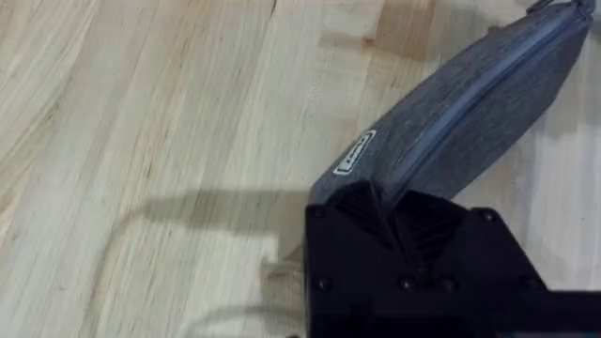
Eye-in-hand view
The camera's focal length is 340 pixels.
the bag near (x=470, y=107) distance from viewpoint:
7.3 inches
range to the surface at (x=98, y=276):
9.7 inches
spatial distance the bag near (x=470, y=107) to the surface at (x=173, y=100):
8.4 inches
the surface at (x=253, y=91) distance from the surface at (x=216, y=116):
1.4 inches
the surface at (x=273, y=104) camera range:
10.9 inches
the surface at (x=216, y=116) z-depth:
10.7 inches
